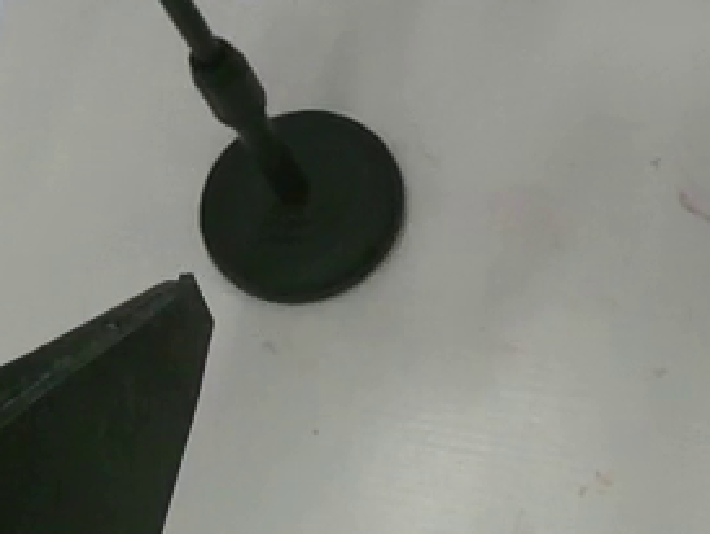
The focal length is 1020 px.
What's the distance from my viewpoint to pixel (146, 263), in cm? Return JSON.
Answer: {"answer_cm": 57.0}
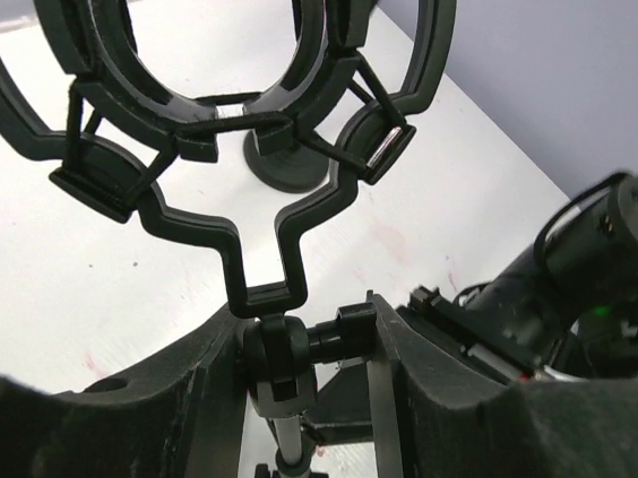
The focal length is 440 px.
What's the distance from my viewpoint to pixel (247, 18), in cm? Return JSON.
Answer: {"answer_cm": 65.2}
